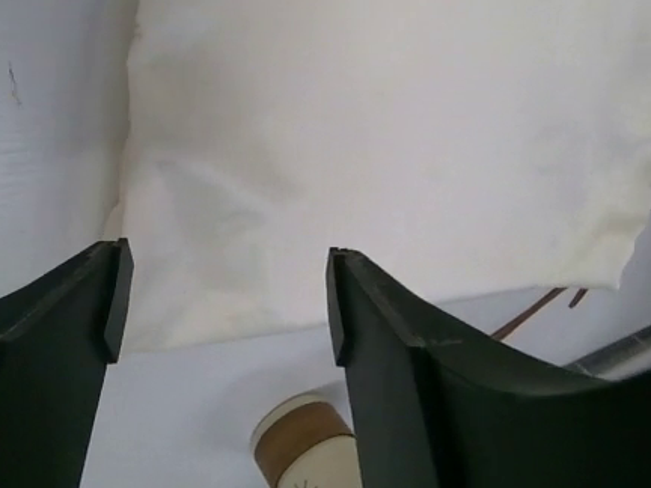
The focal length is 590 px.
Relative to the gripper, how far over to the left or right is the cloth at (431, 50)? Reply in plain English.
Close to 3.7 in right.
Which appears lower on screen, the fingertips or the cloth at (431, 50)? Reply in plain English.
In the frame, the fingertips appear lower than the cloth at (431, 50).
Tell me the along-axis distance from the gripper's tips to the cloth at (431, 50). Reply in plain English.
Approximately 6.2 in.
